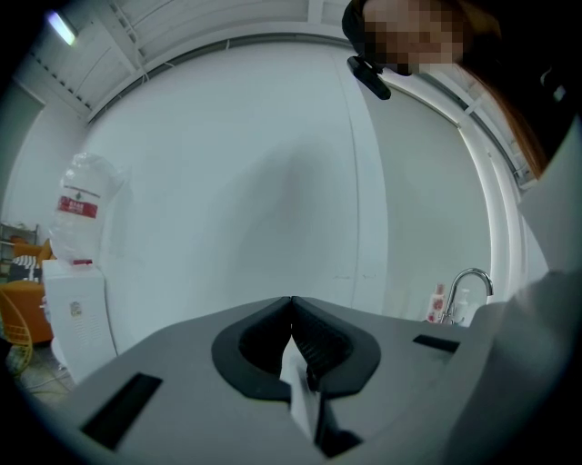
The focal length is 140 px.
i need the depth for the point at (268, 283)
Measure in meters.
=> The camera is 0.338 m from the point at (268, 283).
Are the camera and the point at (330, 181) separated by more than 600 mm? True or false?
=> false
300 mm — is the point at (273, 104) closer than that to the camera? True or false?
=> false
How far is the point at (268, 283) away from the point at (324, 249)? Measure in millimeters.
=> Straight line: 171 mm.
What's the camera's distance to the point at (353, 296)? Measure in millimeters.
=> I'd estimate 342 mm.
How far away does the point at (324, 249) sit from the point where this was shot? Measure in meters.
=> I'd say 0.356 m.
